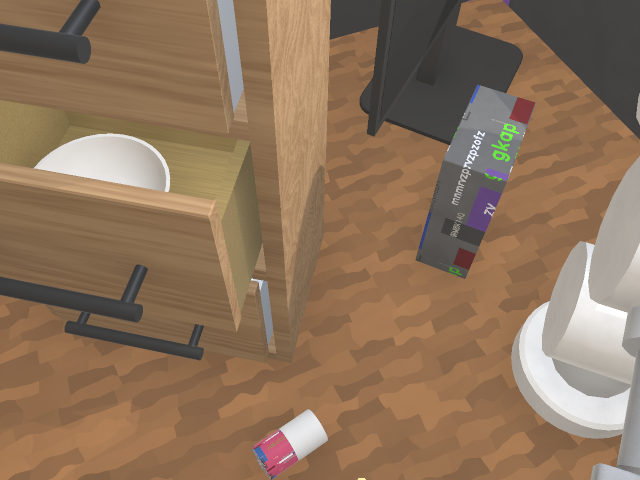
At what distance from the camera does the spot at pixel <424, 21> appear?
I'd say 57.5 cm.
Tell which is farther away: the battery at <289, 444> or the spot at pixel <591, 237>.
The more distant is the spot at pixel <591, 237>.
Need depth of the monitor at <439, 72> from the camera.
I'd estimate 81.1 cm.
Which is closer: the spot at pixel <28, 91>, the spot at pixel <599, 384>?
The closer one is the spot at pixel <28, 91>.
